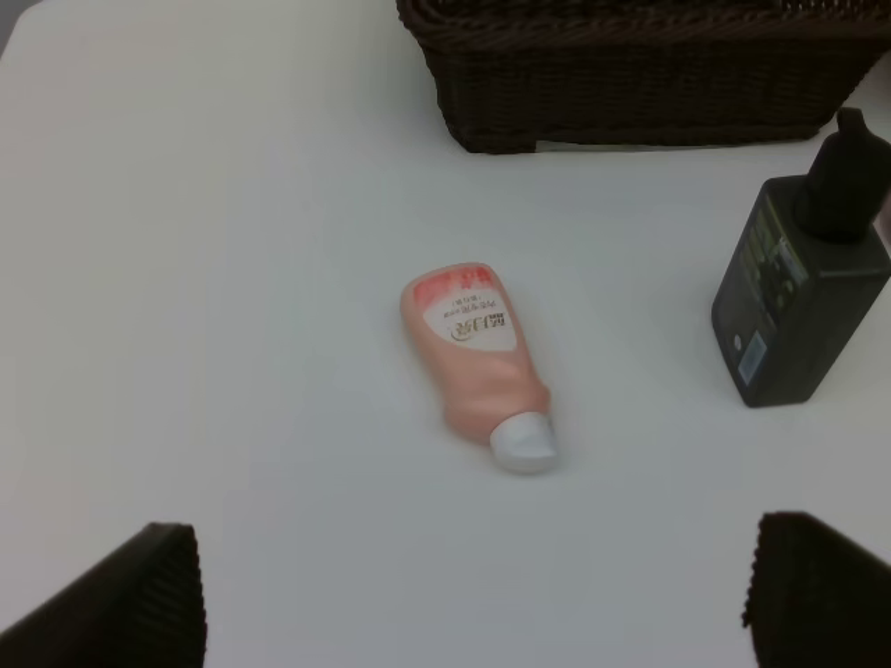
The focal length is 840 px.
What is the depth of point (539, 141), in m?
0.530
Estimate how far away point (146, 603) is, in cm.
10.1
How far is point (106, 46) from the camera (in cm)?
57.7
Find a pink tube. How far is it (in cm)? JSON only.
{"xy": [476, 362], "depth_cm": 40.0}
